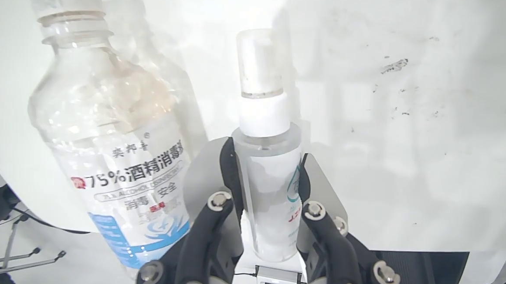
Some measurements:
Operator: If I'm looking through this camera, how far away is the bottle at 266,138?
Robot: Its depth is about 106 millimetres.
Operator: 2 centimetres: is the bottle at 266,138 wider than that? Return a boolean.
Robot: true
